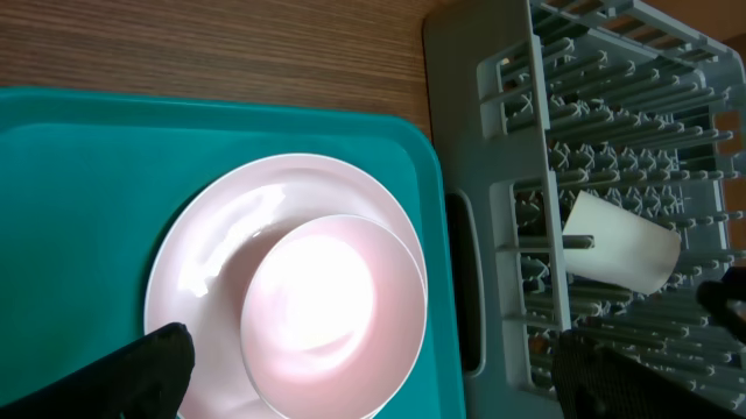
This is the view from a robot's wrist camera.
Where would the wide plate @ [187, 268] land, bottom or top, once the image is given a quarter-turn clockwise? -> Top.
Panning which way, left or right, would bring the wide plate @ [187, 268] through the centre of the view before it exits? -> Left.
